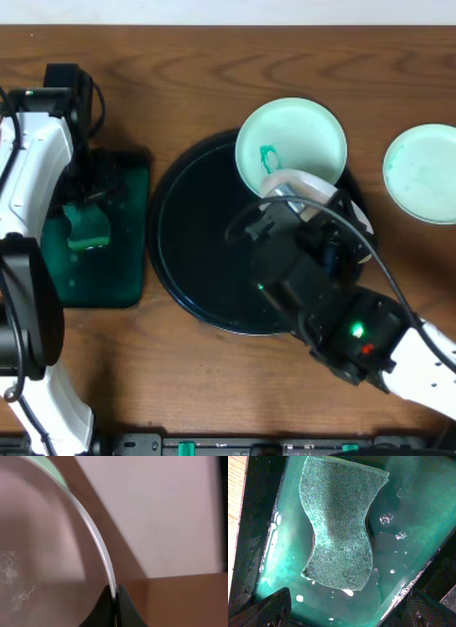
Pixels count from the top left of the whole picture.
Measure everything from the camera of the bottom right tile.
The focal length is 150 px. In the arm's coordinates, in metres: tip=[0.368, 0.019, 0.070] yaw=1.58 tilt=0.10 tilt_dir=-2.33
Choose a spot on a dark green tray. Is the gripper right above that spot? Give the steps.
Dark green tray: at (434, 508)
Going straight down, the gripper lands at: (354, 545)
Error right in the image ≈ 0.074 m
Error up in the image ≈ 0.042 m
Image right, in the arm's axes = (cos(yaw), sin(yaw)) = (cos(1.58), sin(1.58)) = (-0.009, 1.000)
Image up, in the arm's axes = (-sin(yaw), cos(yaw)) = (-1.000, -0.009)
Move = error right × image right + error up × image up = 0.074 × (-0.009, 1.000) + 0.042 × (-1.000, -0.009) = (-0.043, 0.074) m
Target = tip + move = (0.368, 0.019) + (-0.043, 0.074) = (0.325, 0.093) m
Distance to move = √((-0.043)² + 0.074²) = 0.086 m
Lined up (within 0.02 m)? 0.086 ≥ 0.02, so no
